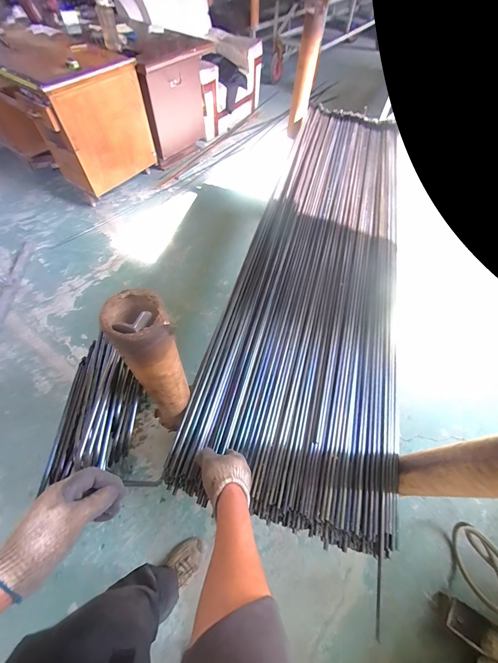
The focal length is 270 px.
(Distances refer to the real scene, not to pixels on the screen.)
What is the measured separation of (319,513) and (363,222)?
102.3 centimetres

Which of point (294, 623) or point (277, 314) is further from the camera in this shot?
point (294, 623)

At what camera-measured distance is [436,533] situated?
3.786 ft

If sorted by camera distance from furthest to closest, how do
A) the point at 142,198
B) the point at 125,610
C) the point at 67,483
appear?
the point at 142,198, the point at 125,610, the point at 67,483

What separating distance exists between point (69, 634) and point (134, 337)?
0.546m

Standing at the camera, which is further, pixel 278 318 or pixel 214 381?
pixel 278 318

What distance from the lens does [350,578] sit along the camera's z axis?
1.049m

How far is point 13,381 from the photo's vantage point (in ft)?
4.541

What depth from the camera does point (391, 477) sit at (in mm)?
624

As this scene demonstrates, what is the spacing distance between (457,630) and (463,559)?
22.7 centimetres

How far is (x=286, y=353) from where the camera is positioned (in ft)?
2.530

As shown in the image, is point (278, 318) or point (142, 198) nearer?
point (278, 318)

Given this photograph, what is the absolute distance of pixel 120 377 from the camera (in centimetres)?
56.0

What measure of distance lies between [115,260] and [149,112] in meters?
1.032

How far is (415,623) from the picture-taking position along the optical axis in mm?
1008

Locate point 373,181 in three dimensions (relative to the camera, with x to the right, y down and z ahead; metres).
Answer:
(0.578, -0.693, 1.246)

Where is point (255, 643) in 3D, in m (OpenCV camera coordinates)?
(0.006, 0.281, 0.242)

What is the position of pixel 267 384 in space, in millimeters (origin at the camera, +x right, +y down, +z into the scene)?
(51, 143, 725)

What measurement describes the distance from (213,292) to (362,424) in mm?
1256

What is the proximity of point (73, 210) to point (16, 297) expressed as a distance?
0.858 metres

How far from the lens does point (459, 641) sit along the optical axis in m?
0.976

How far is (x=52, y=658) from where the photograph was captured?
1.346 feet

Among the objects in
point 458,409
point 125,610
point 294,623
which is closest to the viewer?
point 125,610
